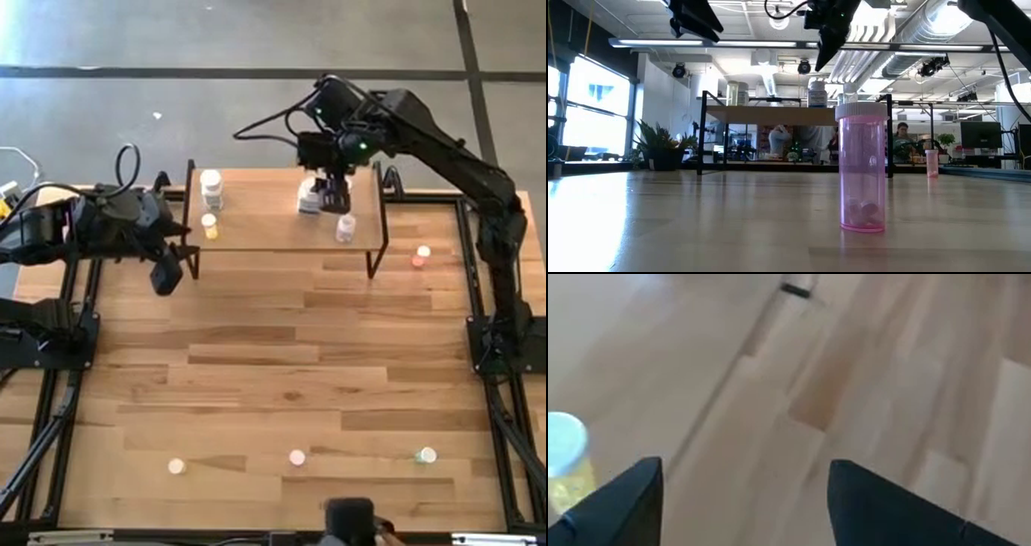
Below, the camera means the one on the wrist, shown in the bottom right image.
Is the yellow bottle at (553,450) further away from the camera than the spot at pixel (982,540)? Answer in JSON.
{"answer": true}
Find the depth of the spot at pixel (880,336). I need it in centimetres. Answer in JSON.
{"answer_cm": 51.9}
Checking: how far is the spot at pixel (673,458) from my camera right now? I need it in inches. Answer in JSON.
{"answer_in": 9.7}
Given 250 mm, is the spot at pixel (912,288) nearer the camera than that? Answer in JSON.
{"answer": false}
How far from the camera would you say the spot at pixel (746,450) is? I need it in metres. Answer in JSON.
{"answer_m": 0.421}
